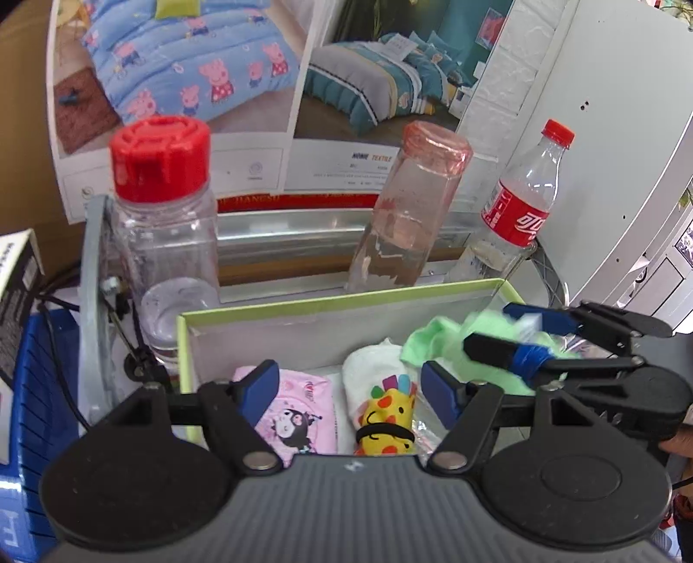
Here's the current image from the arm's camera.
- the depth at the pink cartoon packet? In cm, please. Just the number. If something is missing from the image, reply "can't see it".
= 19.6
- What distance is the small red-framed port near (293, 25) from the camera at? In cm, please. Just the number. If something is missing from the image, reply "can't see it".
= can't see it
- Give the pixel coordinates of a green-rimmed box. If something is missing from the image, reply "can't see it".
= (346, 299)
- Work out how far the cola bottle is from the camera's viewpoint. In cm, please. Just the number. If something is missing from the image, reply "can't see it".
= 26.1
